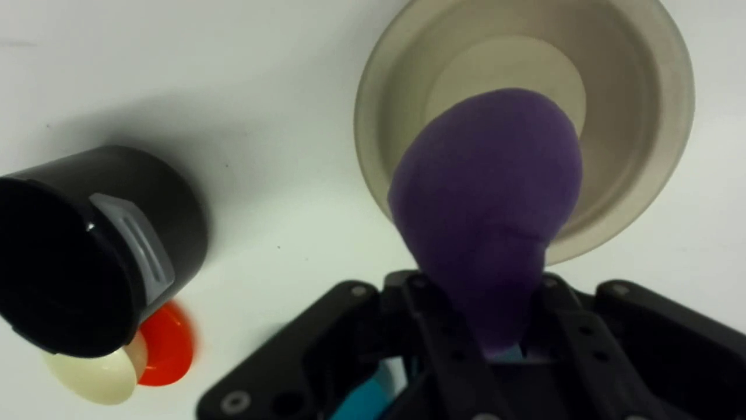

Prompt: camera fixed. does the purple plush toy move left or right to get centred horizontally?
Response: left

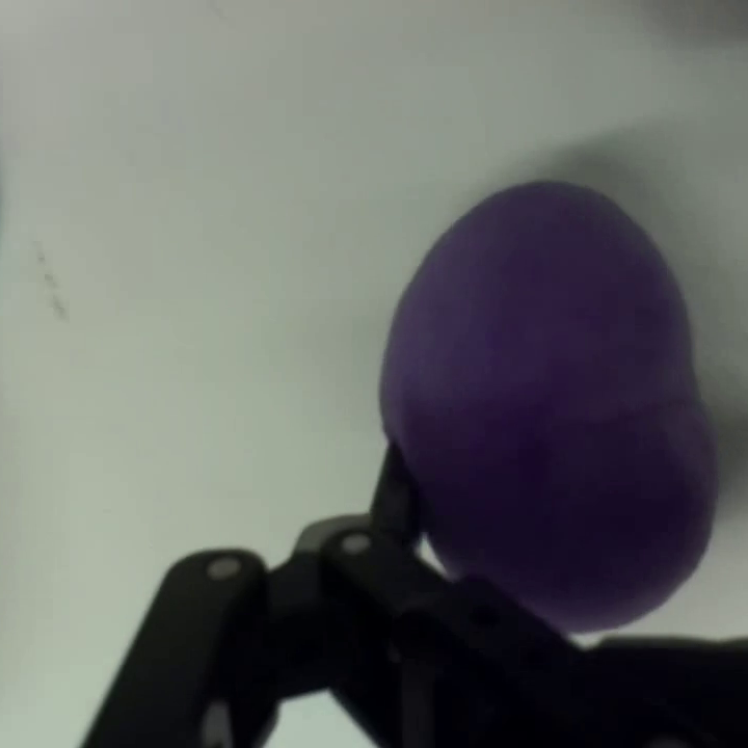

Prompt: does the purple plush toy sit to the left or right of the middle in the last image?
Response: right

